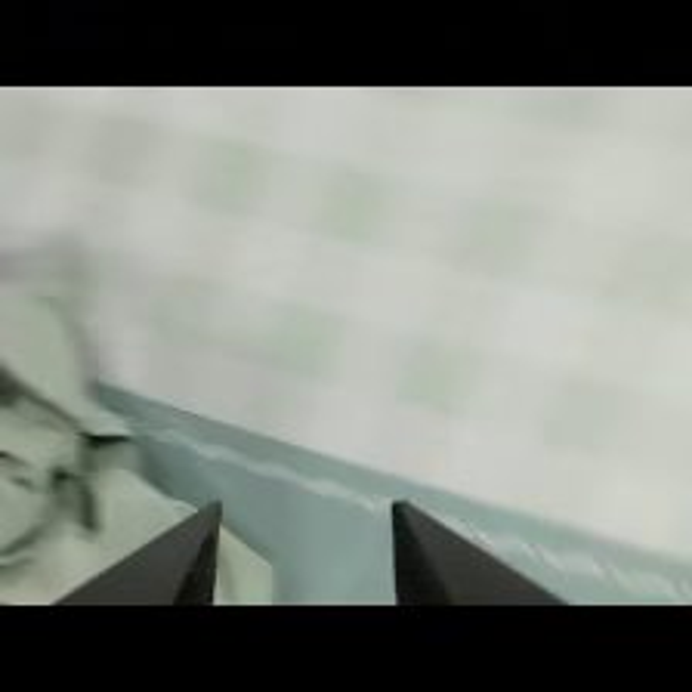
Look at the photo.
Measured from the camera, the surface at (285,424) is 41.4 cm away.
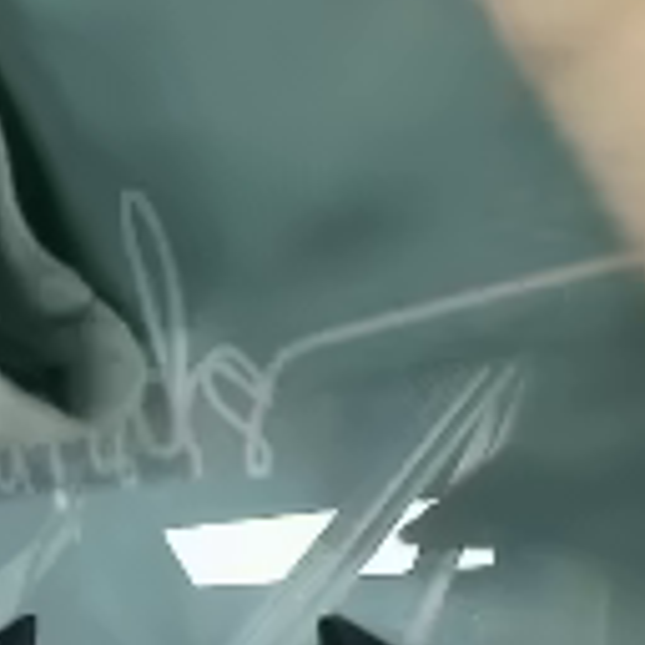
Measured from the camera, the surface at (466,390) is 15.4 cm away.
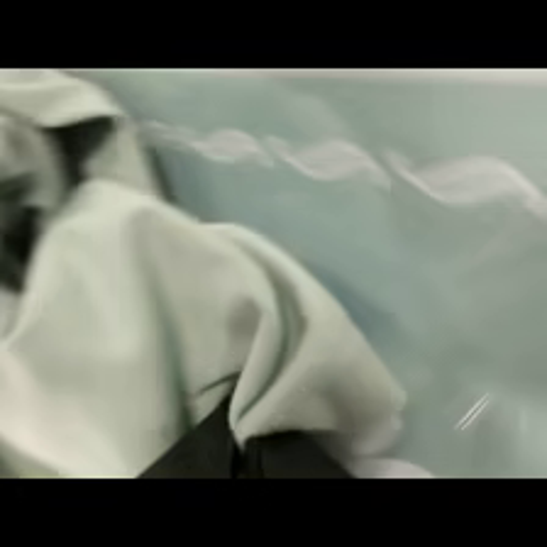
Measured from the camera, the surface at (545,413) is 13.3 cm away.
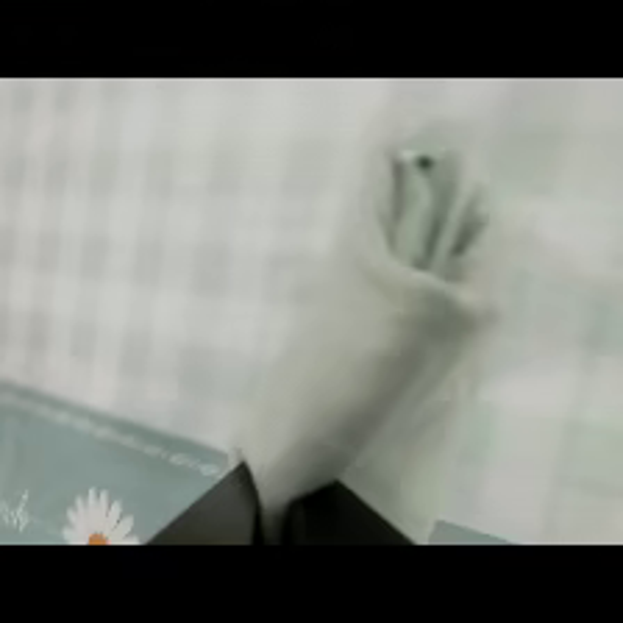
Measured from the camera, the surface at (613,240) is 33.9 cm away.
